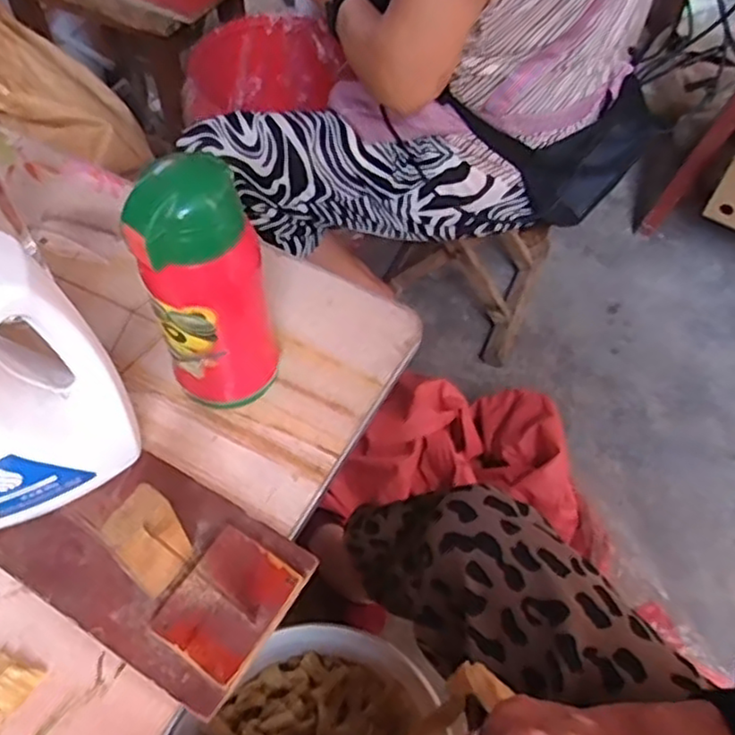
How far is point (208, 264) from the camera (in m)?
0.442
